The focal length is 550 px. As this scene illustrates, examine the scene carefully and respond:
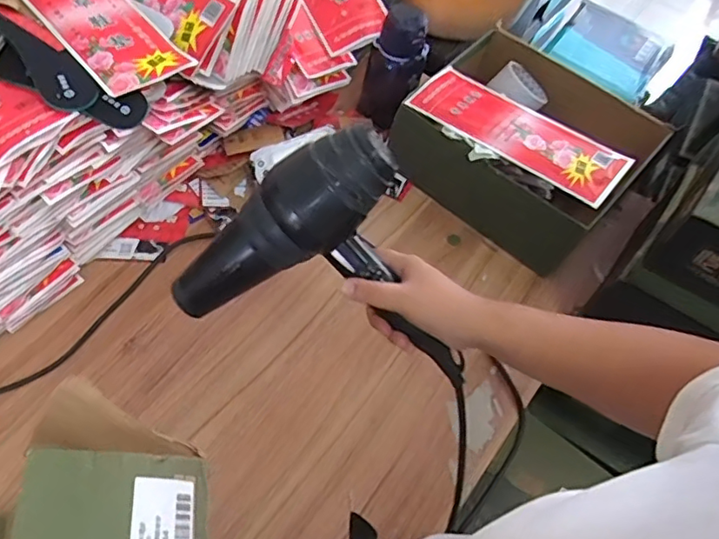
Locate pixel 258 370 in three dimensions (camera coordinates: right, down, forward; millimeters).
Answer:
(-140, 139, 744)

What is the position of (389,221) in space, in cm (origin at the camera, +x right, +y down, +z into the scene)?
(4.4, -7.6, 91.1)

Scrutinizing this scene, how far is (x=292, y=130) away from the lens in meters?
0.912

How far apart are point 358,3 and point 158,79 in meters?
0.397

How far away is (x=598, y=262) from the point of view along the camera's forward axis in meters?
0.904

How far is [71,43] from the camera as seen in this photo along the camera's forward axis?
0.651 meters

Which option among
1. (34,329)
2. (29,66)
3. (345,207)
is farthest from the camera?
(34,329)

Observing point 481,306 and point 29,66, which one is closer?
point 481,306

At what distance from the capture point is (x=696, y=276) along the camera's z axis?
2.181 feet

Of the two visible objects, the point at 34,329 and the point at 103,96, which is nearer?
the point at 103,96

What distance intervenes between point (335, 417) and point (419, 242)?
322 mm

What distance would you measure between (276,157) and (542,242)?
16.35 inches

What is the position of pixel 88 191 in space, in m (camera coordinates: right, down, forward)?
(-0.355, -0.102, 0.693)

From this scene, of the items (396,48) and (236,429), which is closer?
(236,429)

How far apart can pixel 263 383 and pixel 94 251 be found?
321 mm

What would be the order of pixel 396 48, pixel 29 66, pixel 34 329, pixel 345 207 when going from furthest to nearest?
pixel 396 48 → pixel 34 329 → pixel 29 66 → pixel 345 207

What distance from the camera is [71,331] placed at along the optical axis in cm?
71.2

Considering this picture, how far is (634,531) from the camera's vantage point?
0.251 m

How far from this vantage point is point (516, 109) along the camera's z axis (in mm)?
859

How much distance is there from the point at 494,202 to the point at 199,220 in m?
0.442

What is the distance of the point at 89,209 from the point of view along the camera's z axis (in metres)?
0.713

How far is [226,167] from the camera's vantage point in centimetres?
85.8

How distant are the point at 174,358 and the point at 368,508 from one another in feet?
1.060
